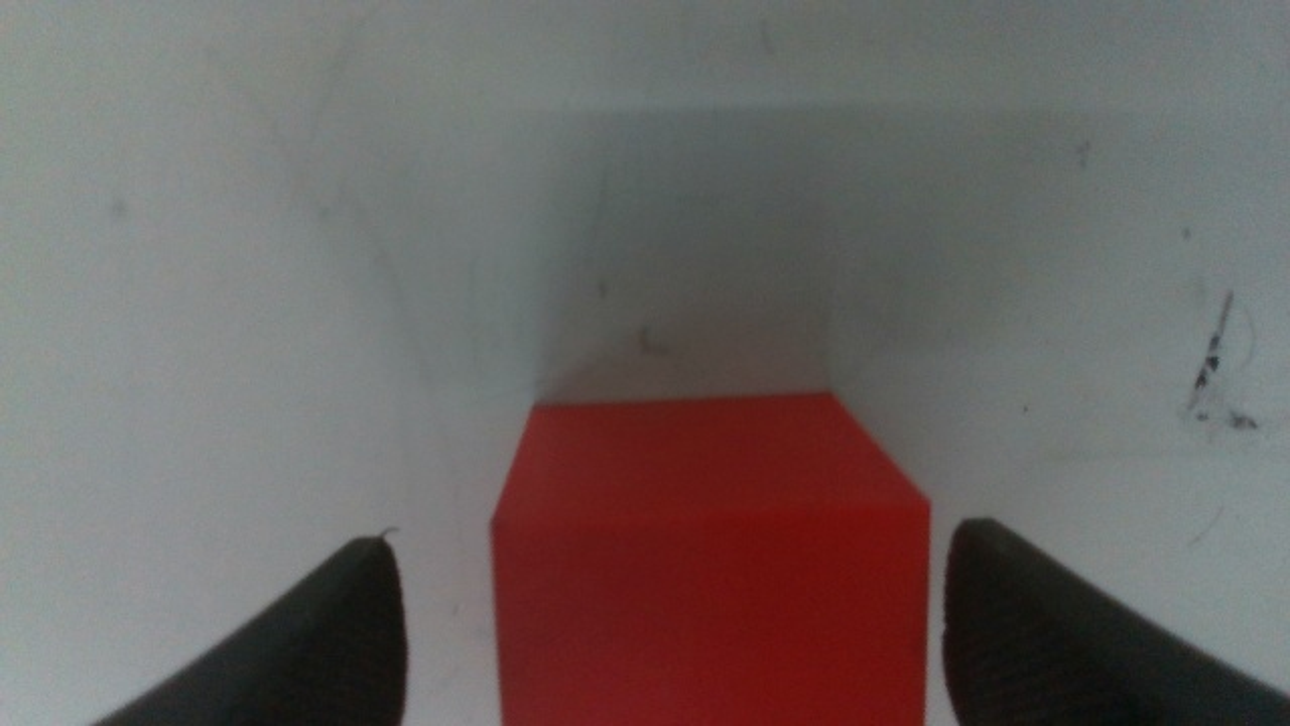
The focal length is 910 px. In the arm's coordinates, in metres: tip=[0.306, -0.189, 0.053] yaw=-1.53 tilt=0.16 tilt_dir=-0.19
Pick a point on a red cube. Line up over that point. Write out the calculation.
Red cube: at (710, 555)
Going straight down, the gripper lands at: (683, 587)
Gap right in the picture ≈ 0.002 m
Gap up in the picture ≈ 0.009 m
Picture right, in the arm's axes = (cos(yaw), sin(yaw)) = (cos(-1.53), sin(-1.53)) = (0.041, -0.999)
Picture up, in the arm's axes = (-sin(yaw), cos(yaw)) = (0.999, 0.041)
Move = gap right × picture right + gap up × picture up = 0.002 × (0.041, -0.999) + 0.009 × (0.999, 0.041) = (0.009, -0.002) m
New position = tip + move = (0.306, -0.189) + (0.009, -0.002) = (0.315, -0.191) m
Distance to move = √(0.009² + (-0.002)²) = 0.009 m
Lined up to begin with (within 0.02 m)? 0.009 < 0.02, so yes
